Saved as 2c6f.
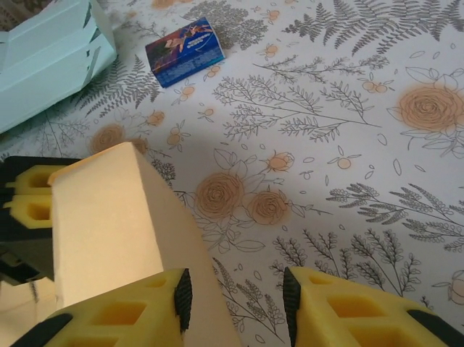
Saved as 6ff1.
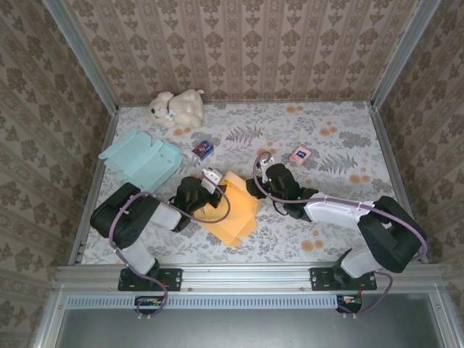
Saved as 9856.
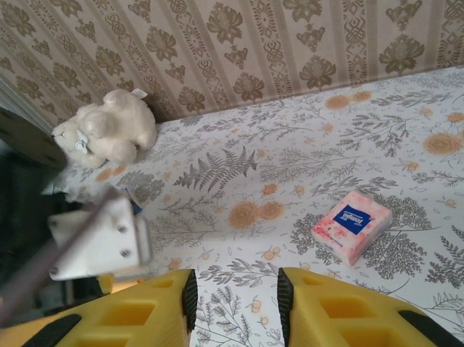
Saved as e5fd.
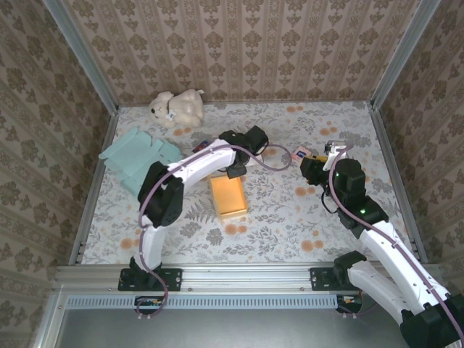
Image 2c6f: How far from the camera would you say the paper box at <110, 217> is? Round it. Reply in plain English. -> Along the camera's viewing axis, the paper box at <110, 217> is 11 centimetres out.
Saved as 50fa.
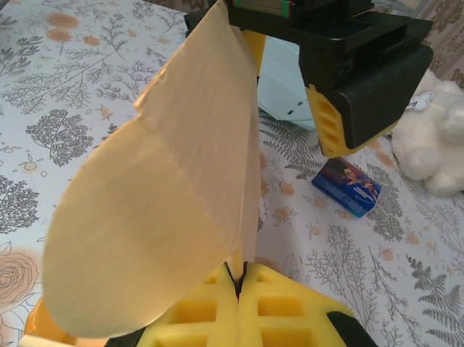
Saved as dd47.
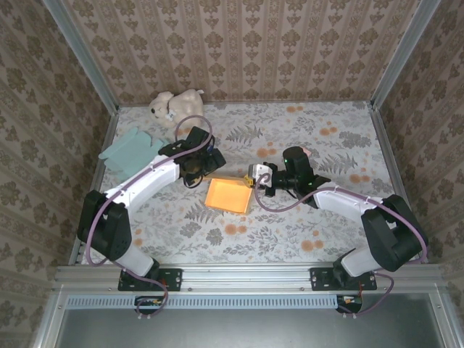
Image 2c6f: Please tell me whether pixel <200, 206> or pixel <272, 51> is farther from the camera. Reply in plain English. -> Of pixel <200, 206> and pixel <272, 51>, the one with the larger depth is pixel <272, 51>.
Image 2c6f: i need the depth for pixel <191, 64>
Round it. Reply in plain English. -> The photo places pixel <191, 64> at a depth of 29 centimetres.
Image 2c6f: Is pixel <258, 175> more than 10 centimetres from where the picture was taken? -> Yes.
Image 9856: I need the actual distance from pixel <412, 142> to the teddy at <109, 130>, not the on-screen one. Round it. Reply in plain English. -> In the real scene, pixel <412, 142> and the teddy at <109, 130> are separated by 51 centimetres, point to point.
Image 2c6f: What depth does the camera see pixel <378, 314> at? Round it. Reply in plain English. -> From the look of it, pixel <378, 314> is 6 centimetres from the camera.
